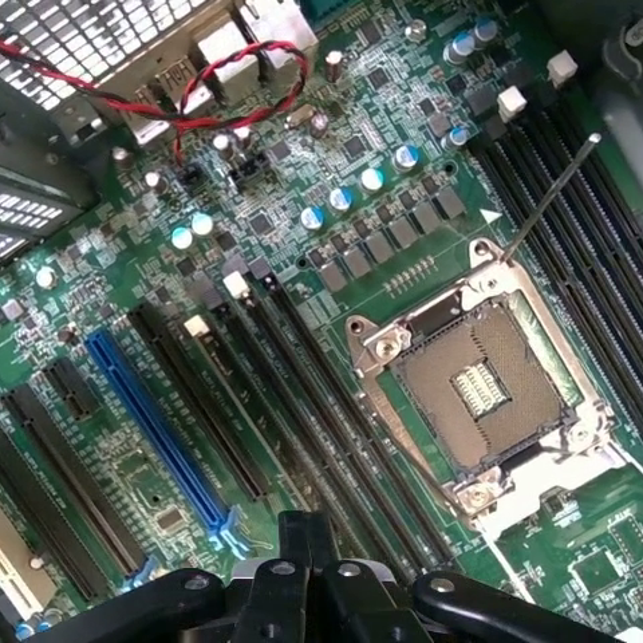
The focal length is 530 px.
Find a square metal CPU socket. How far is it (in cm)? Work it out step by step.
Position in the image: (481, 389)
Opposite edges: (444, 328), (518, 451)
Apparent size = sqrt((518 - 444)^2 + (451 - 328)^2) = 144 px
True size: about 5.8 cm
Depth = focal length * true size / apparent size = 530 * 5.8 / 144 = 21.3 cm
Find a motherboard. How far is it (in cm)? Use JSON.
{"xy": [287, 320], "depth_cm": 20.3}
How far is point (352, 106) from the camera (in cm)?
20.1
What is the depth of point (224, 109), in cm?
20.2
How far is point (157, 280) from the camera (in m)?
0.210
